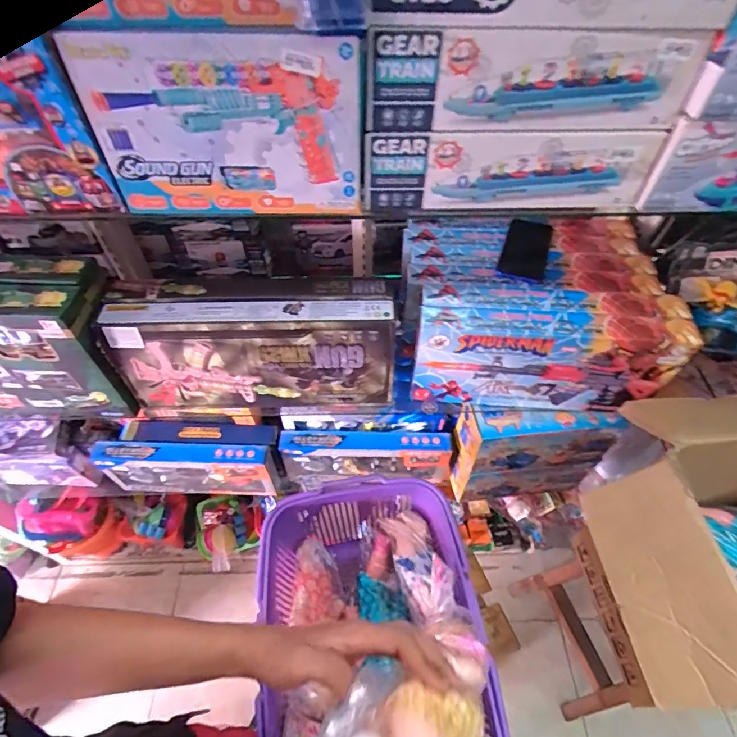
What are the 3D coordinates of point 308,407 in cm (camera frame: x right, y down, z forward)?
(-10.9, 7.0, 80.1)

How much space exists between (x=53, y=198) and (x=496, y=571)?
1454 mm

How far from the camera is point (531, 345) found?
66.7 centimetres

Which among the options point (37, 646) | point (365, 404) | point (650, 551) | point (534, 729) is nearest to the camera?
point (37, 646)

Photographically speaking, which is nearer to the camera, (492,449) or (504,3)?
(504,3)

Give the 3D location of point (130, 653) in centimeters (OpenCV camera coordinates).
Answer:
(-21.1, 25.1, 39.2)

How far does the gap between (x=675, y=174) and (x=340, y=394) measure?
536 millimetres

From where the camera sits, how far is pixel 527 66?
0.381 m

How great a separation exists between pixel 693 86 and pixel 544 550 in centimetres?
132.5

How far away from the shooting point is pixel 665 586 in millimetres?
541

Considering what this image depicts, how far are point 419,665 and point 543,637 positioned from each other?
115.3 cm

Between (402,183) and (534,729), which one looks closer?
(402,183)

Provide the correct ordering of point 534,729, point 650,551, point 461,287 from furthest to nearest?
point 534,729
point 461,287
point 650,551

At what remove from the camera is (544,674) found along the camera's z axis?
4.102ft

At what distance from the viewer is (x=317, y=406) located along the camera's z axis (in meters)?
0.795

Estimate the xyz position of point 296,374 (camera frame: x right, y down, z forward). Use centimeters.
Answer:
(-11.6, 1.0, 72.0)

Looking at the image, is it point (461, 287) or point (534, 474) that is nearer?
point (461, 287)

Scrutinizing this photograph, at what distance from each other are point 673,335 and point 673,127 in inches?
12.87

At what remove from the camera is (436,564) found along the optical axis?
0.615m

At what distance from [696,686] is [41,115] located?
34.20 inches

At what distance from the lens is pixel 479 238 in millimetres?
783

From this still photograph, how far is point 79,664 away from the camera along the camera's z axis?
0.382 m

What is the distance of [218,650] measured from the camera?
15.62 inches
